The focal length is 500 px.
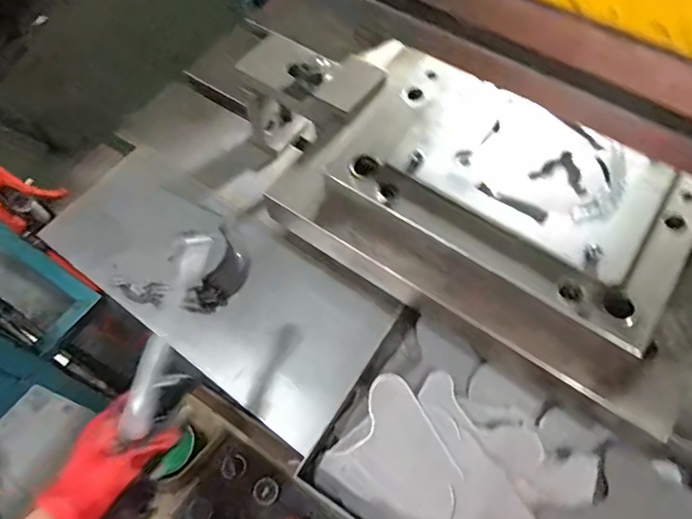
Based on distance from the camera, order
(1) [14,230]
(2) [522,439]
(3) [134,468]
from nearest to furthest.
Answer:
(3) [134,468]
(2) [522,439]
(1) [14,230]

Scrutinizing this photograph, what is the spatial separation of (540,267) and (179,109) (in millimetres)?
586

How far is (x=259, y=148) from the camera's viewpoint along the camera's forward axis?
0.750 meters

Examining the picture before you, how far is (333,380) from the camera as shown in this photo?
656 mm

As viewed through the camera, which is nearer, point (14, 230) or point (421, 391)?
point (421, 391)

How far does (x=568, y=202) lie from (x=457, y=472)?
28.8 centimetres

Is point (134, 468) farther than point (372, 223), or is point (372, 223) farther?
point (372, 223)

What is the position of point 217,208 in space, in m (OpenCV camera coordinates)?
(-0.187, -0.074, 0.723)

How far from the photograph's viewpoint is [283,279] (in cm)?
67.9

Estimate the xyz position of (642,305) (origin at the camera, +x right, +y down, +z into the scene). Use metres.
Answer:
(0.255, 0.039, 0.430)

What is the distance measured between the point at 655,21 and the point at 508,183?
1.177ft

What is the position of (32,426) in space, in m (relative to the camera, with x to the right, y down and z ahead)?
(-0.845, 0.450, 1.337)

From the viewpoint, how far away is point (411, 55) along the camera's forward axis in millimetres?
618

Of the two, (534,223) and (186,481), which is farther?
(186,481)

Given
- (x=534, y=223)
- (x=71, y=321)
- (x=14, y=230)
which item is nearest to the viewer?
(x=534, y=223)

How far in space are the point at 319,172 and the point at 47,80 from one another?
593 mm

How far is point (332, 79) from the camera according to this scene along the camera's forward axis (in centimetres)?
59.6

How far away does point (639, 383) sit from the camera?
17.94 inches

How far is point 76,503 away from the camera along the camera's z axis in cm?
37.4

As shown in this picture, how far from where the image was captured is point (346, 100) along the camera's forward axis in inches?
22.96

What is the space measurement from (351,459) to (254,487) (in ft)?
0.513

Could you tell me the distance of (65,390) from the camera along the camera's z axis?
2.843 feet

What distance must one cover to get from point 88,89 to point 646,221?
2.930 ft
